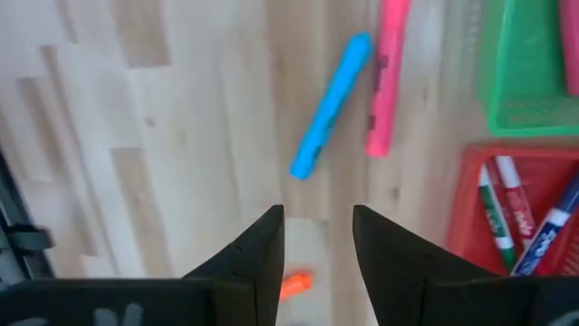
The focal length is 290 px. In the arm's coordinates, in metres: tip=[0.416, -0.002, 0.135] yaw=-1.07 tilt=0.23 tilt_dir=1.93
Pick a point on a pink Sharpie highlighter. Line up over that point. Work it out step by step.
Pink Sharpie highlighter: at (381, 132)
Spot straight below the gripper: (343, 131)
Offset right in the image ≈ 0.029 m
Offset up in the image ≈ 0.005 m
Image right, in the arm's axes = (cos(yaw), sin(yaw)) = (cos(-1.07), sin(-1.07)) = (0.480, -0.877)
Image up, in the arm's axes = (-sin(yaw), cos(yaw)) = (0.877, 0.480)
Move = offset right × image right + offset up × image up = 0.029 × (0.480, -0.877) + 0.005 × (0.877, 0.480) = (0.018, -0.023) m
Target = tip + move = (0.416, -0.002) + (0.018, -0.023) = (0.434, -0.025) m
Distance to move = √(0.018² + (-0.023)²) = 0.029 m
Lined up before moving (within 0.02 m)? 0.029 ≥ 0.02, so no
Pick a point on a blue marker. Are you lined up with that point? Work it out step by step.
Blue marker: at (358, 49)
Spot straight below the gripper: (343, 131)
Offset right in the image ≈ 0.008 m
Offset up in the image ≈ 0.064 m
Image right, in the arm's axes = (cos(yaw), sin(yaw)) = (cos(-1.07), sin(-1.07)) = (0.480, -0.877)
Image up, in the arm's axes = (-sin(yaw), cos(yaw)) = (0.877, 0.480)
Move = offset right × image right + offset up × image up = 0.008 × (0.480, -0.877) + 0.064 × (0.877, 0.480) = (0.060, 0.024) m
Target = tip + move = (0.416, -0.002) + (0.060, 0.024) = (0.476, 0.022) m
Distance to move = √(0.060² + 0.024²) = 0.065 m
Lined up (within 0.02 m)? 0.065 ≥ 0.02, so no
